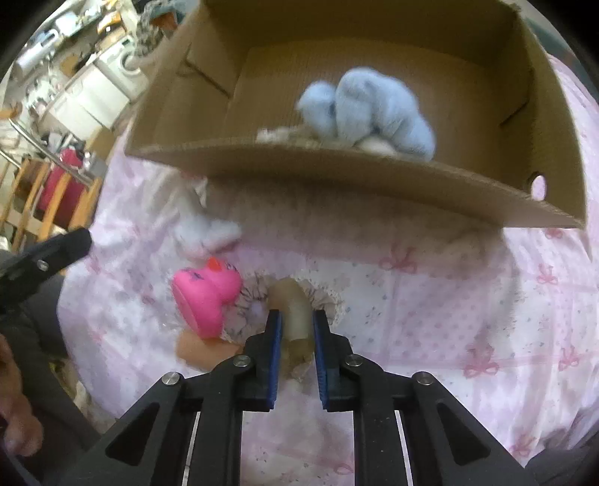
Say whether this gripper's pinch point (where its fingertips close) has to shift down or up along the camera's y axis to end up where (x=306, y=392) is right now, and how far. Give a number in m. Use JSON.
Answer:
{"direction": "down", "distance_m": 0.044}

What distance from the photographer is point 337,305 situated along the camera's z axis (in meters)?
0.141

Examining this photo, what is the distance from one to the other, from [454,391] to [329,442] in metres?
0.080

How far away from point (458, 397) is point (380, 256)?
10.6cm

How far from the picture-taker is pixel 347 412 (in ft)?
0.362

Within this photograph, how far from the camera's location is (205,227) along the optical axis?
15.4cm

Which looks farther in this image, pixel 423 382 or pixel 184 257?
pixel 184 257

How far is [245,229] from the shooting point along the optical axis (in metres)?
0.173

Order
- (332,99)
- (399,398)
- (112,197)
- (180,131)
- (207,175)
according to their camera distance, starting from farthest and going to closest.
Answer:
(112,197) > (207,175) > (180,131) > (332,99) > (399,398)

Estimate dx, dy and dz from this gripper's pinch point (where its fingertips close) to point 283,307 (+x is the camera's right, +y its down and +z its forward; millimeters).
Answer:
(-9, -10, -5)

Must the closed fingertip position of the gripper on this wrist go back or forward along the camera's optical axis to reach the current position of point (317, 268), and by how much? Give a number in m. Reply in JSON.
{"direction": "forward", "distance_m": 0.022}

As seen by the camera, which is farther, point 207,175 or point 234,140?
point 207,175

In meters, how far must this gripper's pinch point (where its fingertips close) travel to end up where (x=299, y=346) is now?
0.019

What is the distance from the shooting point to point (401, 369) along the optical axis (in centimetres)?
11.5

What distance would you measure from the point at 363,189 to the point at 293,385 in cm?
13.4

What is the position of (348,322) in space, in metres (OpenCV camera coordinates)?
(0.031, 0.039, 0.135)

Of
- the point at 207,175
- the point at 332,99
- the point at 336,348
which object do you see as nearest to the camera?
the point at 336,348

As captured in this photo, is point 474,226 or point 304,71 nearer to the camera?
point 474,226

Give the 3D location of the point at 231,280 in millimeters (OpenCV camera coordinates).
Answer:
(-40, 13, 134)

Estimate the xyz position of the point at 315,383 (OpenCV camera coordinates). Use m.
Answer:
(0.011, 0.075, 0.124)

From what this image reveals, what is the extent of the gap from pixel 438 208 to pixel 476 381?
0.120m

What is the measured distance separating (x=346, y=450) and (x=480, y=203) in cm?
15.4

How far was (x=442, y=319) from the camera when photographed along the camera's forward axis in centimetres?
11.8

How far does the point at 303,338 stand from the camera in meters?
0.111

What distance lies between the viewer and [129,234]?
206 millimetres

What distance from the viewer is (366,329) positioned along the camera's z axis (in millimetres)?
131

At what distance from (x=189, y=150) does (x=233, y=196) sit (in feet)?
0.267
